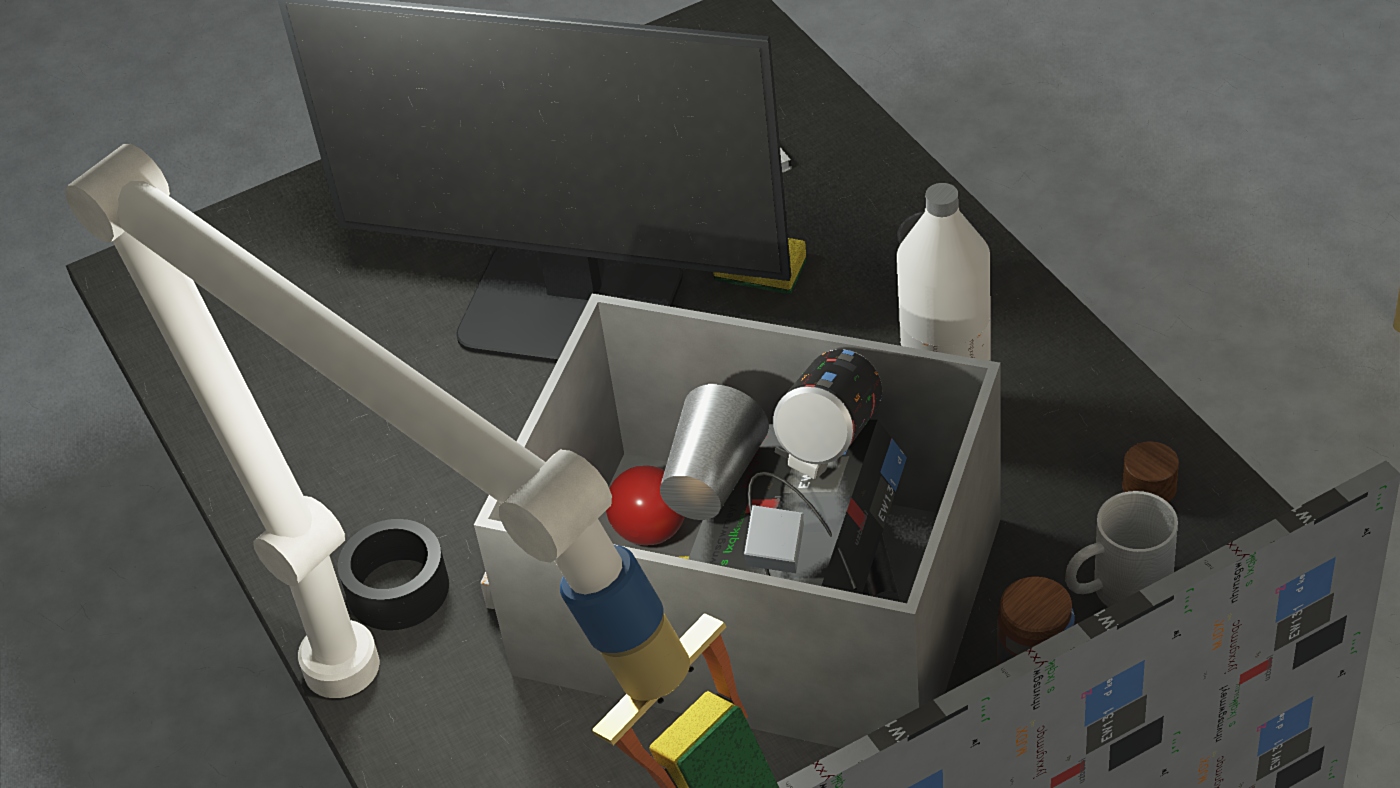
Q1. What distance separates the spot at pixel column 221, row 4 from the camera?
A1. 4.10 m

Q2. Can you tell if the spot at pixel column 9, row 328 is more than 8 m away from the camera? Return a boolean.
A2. False

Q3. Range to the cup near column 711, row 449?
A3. 2.13 m

